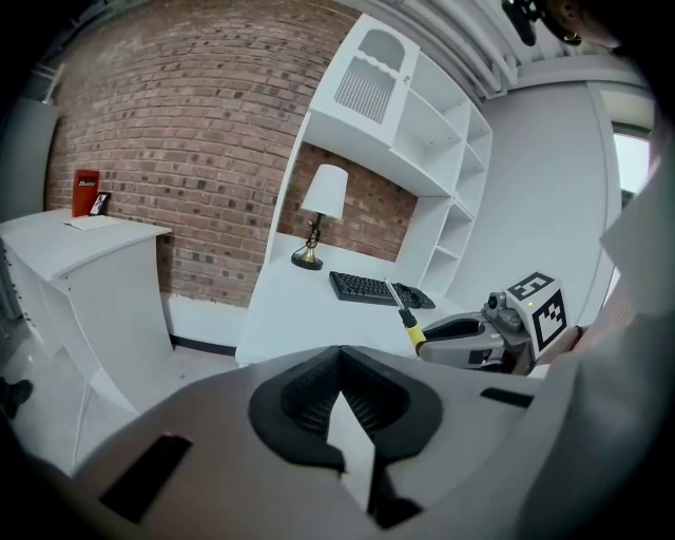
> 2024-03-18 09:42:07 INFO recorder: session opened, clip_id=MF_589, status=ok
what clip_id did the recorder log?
The logged clip_id is MF_589.
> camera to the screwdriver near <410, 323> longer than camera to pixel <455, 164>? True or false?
false
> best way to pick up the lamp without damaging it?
Grip the metal stem, not the shade.
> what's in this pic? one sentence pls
A wide-angle view from a gripper shows a white desk with a lamp and keyboard against a brick wall, with a second gripper holding a yellow and black tool on the right.
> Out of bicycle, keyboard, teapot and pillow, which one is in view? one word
Keyboard
